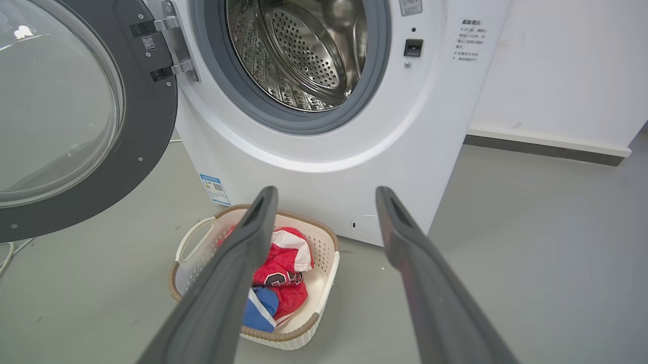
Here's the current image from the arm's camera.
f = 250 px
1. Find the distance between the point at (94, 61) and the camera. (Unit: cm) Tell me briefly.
36.0 centimetres, roughly.
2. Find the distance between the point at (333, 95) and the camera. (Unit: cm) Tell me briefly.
79.6 centimetres, roughly.
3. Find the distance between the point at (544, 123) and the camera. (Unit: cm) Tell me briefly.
84.6 centimetres, roughly.
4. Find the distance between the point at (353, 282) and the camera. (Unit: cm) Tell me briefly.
59.6 centimetres, roughly.
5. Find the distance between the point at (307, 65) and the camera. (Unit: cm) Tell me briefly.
78.6 centimetres, roughly.
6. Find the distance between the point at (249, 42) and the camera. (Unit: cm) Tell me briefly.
70.4 centimetres, roughly.
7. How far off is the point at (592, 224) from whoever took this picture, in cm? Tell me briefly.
Maybe 67.8 centimetres.
